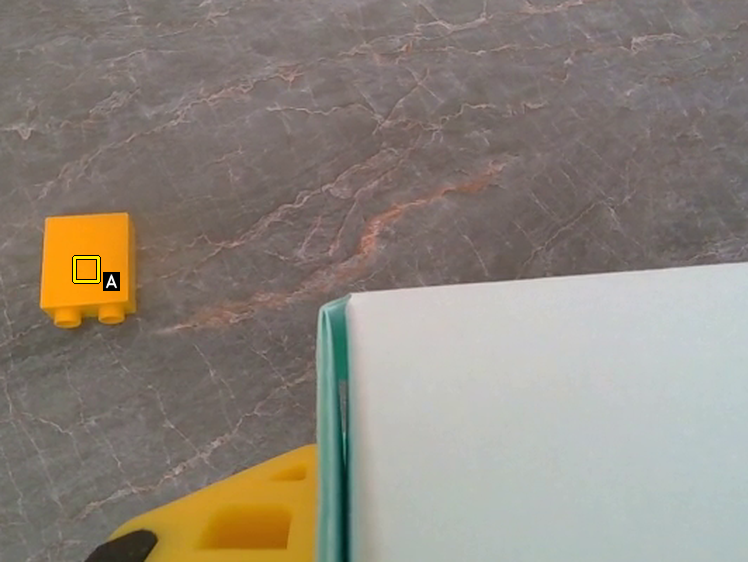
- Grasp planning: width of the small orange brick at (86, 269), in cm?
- Best guess: 3.4 centimetres.
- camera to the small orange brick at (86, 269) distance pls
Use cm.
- Estimated at 21.1 centimetres.
